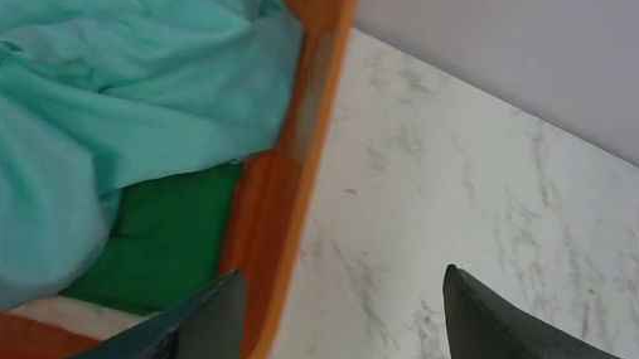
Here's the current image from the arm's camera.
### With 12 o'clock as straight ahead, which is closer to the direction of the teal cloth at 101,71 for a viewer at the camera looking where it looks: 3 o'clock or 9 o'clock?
9 o'clock

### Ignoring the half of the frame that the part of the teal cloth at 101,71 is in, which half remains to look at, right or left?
Right

